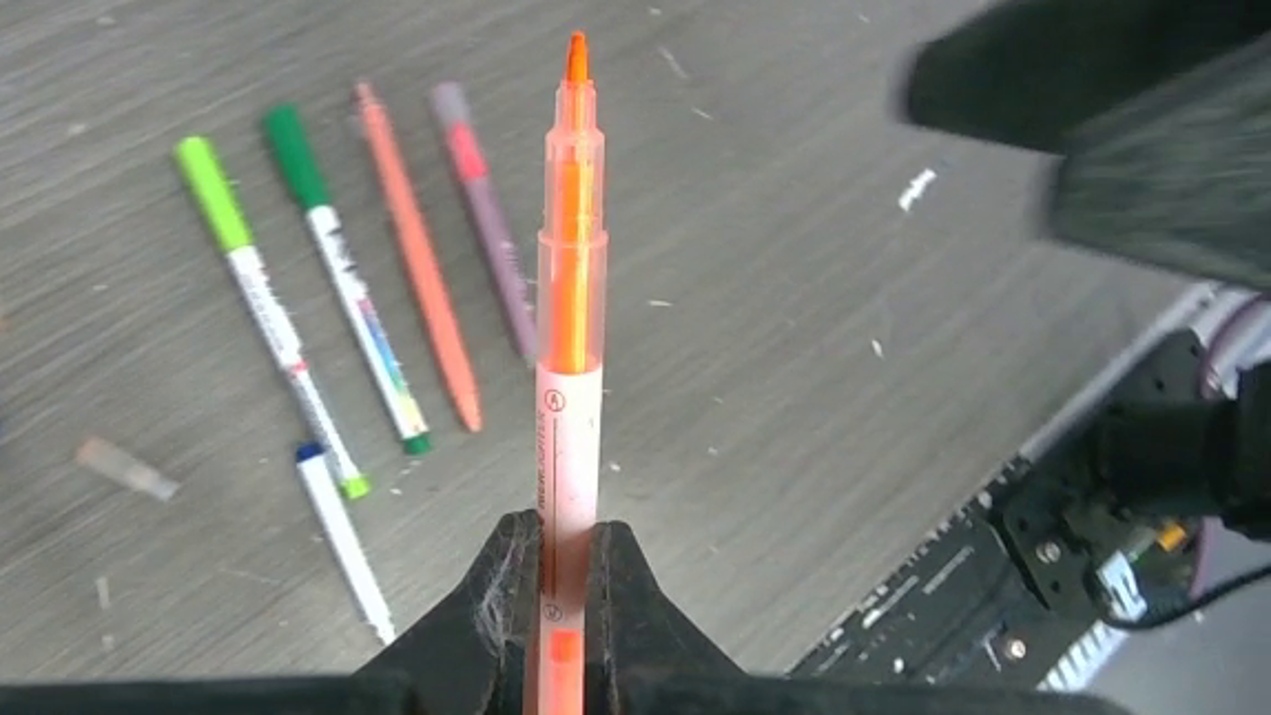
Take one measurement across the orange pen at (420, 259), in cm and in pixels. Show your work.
Real span ≈ 14.4 cm
Endpoints: (361, 82), (477, 431)
Span in the image = √((477 − 361)² + (431 − 82)²) = 368 px
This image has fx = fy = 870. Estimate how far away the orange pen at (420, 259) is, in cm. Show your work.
Depth = focal length × real span ÷ span in the image = 870 × 14.4 ÷ 368 = 34.0 cm
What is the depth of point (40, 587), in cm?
29.0
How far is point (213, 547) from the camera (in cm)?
31.1
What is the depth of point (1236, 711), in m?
0.521
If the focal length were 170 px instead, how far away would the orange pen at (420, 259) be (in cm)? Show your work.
Depth = focal length × real span ÷ span in the image = 170 × 14.4 ÷ 368 = 6.7 cm
